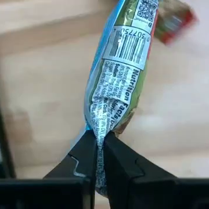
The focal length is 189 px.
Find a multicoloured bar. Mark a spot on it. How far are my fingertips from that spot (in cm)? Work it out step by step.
Where the fingertips would meet: pixel (98, 139), depth ≈ 11.0 cm
Multicoloured bar: pixel (121, 69), depth ≈ 10.2 cm
Forward = object depth − fingertip depth = 10.2 − 11.0 = -0.8 cm
Right of the fingertips ≈ 1.2 cm
Down from the fingertips ≈ -3.9 cm
Straight-line distance = √(forward² + right² + down²) = √((-0.8)² + 1.2² + (-3.9)²) = 4.2 cm
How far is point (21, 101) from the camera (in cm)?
22.5
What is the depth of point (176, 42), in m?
0.194
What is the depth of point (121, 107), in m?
0.100
